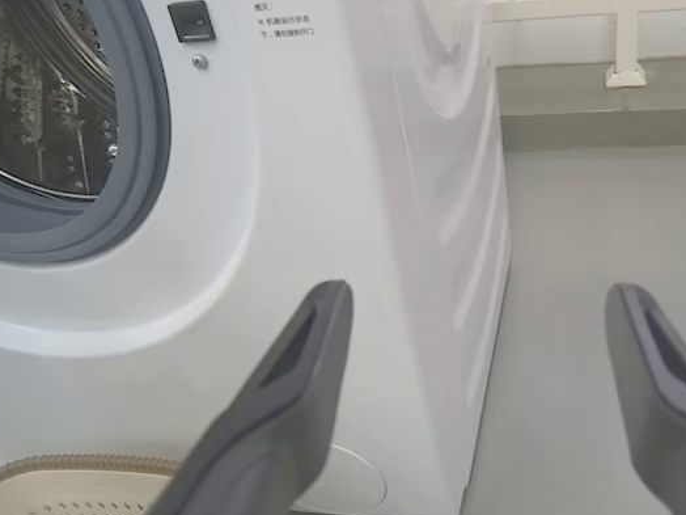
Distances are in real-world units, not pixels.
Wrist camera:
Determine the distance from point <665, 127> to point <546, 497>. Around 744 mm.
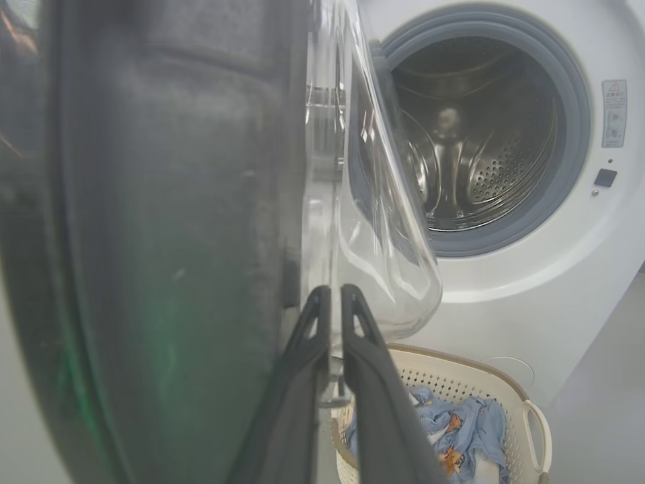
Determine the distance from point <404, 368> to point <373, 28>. Around 519 mm.
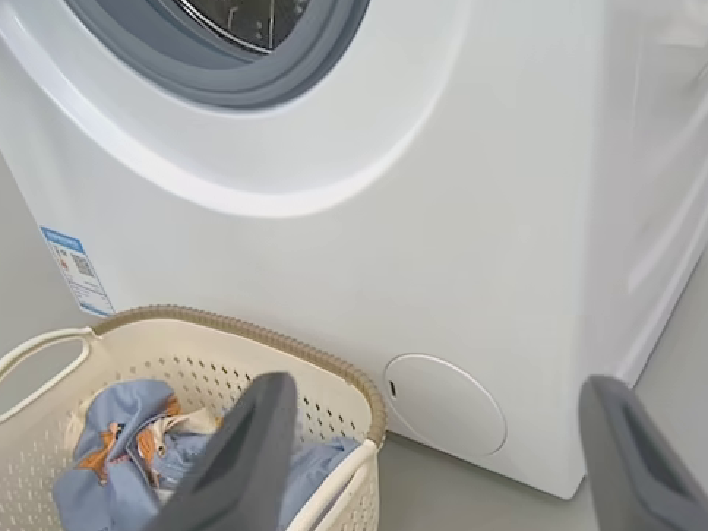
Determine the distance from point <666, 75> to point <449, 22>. Around 148 mm.
